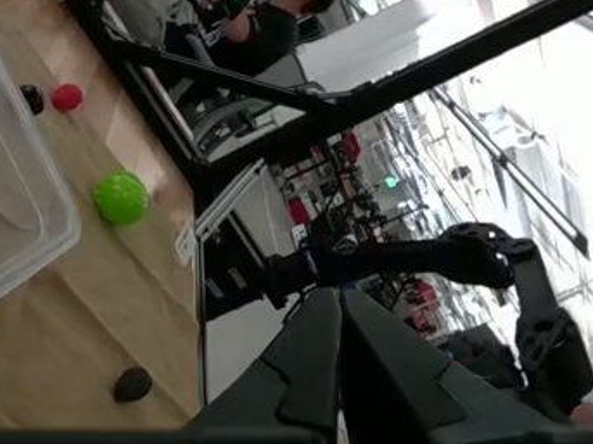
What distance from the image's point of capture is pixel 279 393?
0.214 feet

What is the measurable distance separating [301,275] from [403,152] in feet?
12.680

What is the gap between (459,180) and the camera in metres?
4.580

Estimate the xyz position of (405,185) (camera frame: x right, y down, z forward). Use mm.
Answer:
(905, -303, 4675)

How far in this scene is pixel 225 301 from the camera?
36.82 inches

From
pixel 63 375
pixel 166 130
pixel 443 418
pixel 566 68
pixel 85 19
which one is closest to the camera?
pixel 443 418

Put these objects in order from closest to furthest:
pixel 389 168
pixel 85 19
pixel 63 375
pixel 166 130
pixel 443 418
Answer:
pixel 443 418 < pixel 63 375 < pixel 85 19 < pixel 166 130 < pixel 389 168

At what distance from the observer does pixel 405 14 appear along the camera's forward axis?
4.344 m

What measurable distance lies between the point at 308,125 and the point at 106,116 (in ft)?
0.941

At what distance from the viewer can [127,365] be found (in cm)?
42.5

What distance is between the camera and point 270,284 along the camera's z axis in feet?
3.110

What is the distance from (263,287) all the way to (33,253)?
2.261 ft

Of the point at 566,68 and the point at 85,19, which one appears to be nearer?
the point at 85,19

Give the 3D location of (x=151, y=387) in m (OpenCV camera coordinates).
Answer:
(-0.115, 0.131, 0.443)

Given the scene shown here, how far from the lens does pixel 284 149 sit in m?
0.807

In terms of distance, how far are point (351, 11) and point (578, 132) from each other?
1.948m

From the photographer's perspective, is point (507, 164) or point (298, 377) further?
point (507, 164)

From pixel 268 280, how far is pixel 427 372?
34.55 inches

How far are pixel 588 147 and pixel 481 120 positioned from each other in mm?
931

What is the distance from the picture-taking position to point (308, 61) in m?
4.556

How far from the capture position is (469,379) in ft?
0.229

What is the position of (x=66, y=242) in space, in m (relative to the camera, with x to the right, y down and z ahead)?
(-0.118, 0.011, 0.287)

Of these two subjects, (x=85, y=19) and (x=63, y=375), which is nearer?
(x=63, y=375)
